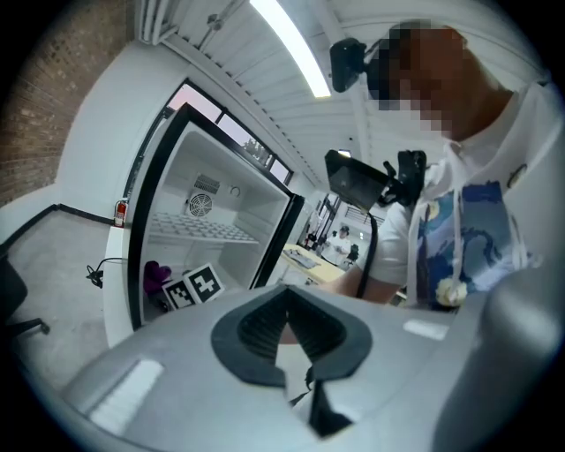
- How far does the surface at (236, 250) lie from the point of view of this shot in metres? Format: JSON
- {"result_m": 0.44}
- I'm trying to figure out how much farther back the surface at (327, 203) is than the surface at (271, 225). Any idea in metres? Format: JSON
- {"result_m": 3.73}
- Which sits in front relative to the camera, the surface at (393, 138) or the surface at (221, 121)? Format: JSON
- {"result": "surface at (393, 138)"}
